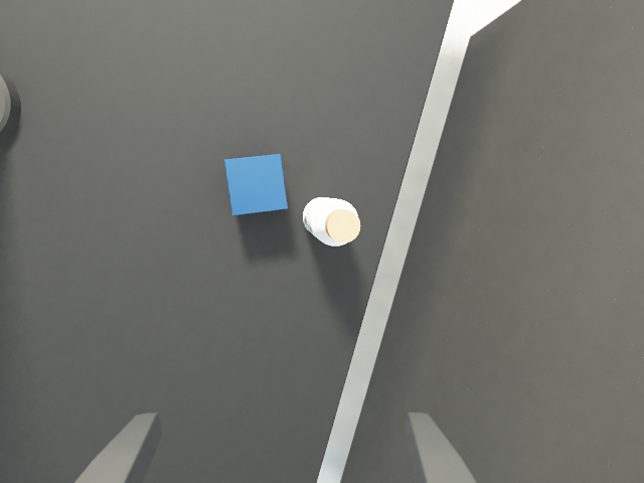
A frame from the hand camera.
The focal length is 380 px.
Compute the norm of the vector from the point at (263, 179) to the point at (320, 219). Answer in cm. 7.4
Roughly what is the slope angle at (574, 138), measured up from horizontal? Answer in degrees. 90
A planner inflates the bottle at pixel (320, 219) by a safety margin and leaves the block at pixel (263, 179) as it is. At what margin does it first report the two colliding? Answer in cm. 2.3
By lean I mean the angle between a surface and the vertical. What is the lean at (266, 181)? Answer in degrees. 90
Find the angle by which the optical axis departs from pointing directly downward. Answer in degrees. 12
